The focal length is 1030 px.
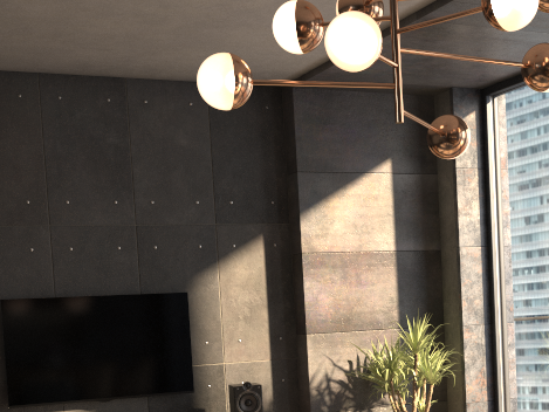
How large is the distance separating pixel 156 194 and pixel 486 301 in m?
2.60

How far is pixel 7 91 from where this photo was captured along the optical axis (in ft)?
24.0

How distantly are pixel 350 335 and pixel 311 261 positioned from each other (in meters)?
0.63

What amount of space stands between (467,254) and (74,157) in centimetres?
294

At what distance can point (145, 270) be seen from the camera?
7501mm

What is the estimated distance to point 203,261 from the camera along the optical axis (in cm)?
766

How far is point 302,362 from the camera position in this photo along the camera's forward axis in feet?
25.5

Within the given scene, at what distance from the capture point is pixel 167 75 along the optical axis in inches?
299

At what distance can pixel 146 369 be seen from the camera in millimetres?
7337

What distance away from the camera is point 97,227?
7.42 meters

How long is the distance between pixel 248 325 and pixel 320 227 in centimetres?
91

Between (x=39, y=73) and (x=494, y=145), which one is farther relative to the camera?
(x=494, y=145)

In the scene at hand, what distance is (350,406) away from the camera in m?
7.75

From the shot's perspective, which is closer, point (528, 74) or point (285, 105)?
point (528, 74)

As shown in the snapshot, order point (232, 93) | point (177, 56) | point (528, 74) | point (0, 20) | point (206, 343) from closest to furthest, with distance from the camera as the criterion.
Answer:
point (232, 93), point (528, 74), point (0, 20), point (177, 56), point (206, 343)

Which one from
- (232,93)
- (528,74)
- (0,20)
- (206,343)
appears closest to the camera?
(232,93)

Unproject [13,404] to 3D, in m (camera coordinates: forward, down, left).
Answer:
(6.99, 1.32, 1.73)

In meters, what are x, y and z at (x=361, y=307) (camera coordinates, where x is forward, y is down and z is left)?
(7.87, 0.76, -0.65)

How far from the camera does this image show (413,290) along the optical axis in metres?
8.05

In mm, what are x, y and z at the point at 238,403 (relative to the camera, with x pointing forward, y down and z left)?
(7140, 1359, 261)

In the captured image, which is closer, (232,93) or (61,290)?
(232,93)

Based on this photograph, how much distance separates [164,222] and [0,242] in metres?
1.12

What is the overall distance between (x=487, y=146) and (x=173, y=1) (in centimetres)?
307
